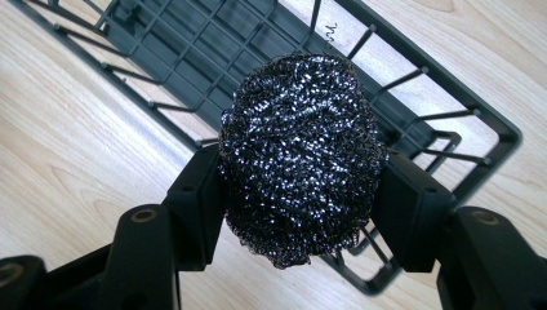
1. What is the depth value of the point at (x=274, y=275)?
Approximately 9.0 inches.
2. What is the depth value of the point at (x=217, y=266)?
Approximately 9.1 inches.
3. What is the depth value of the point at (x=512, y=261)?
Approximately 2.1 inches.
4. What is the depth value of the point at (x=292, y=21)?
Approximately 6.9 inches.
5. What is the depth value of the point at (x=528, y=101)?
Approximately 8.3 inches.
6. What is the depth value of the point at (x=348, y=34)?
Approximately 8.3 inches.
